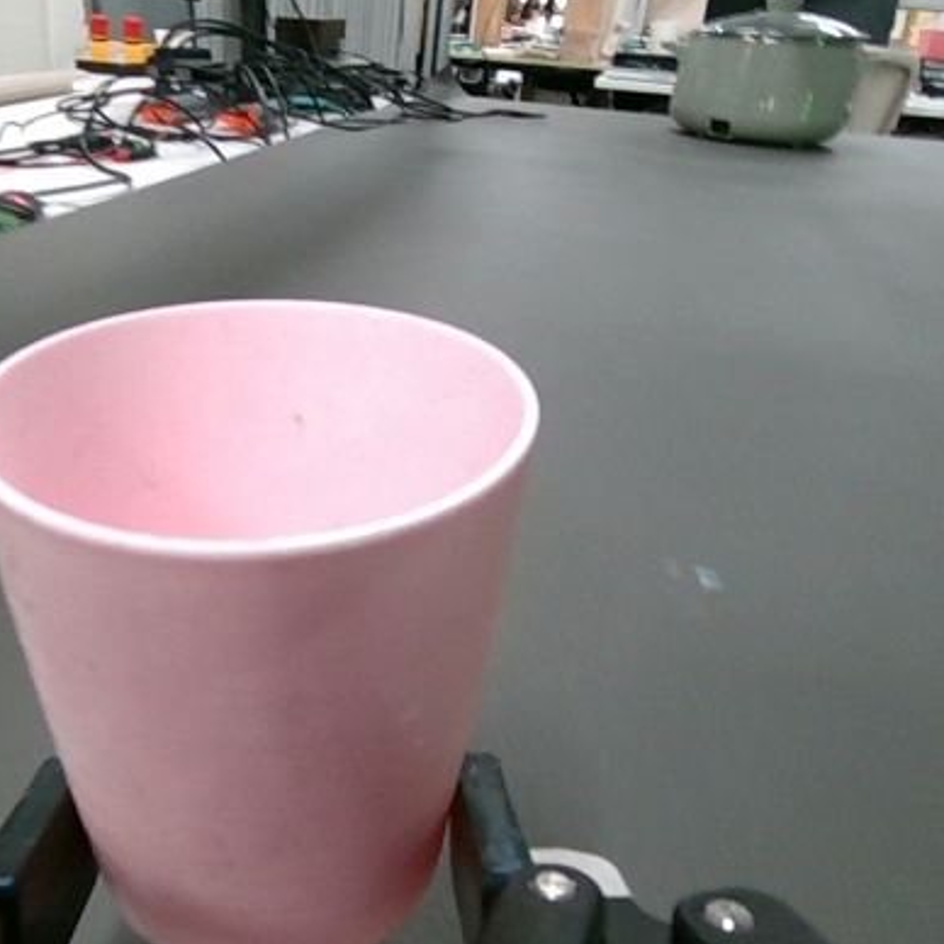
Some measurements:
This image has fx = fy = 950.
The physical length of the pink cup at (254, 502) comes to roughly 9.6 centimeters.
Measured from the camera, the pink cup at (254, 502) is 16.0 centimeters away.
The pink cup at (254, 502) measures 5.9 centimeters across.
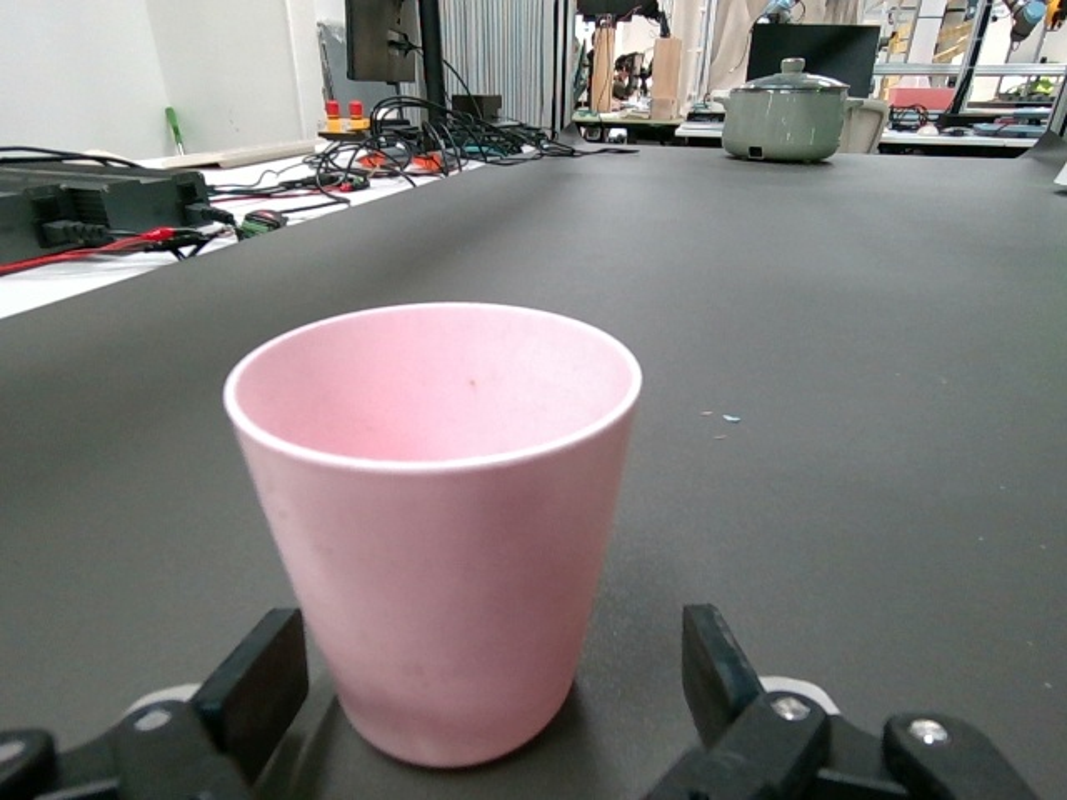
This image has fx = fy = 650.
Measured from the camera, the pink cup at (435, 449) is 16.3 centimeters away.
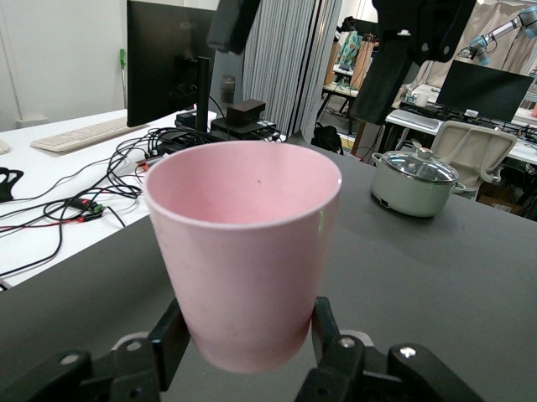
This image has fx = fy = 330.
Measured from the camera, the pink cup at (243, 209) is 16.1 centimeters away.
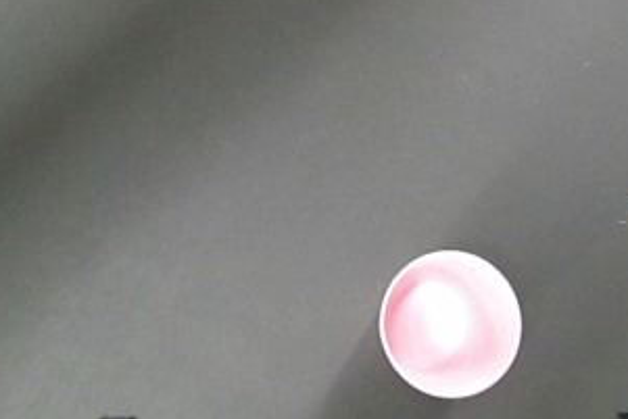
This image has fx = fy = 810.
Measured from the camera, the pink cup at (451, 319) is 45.2 centimeters away.
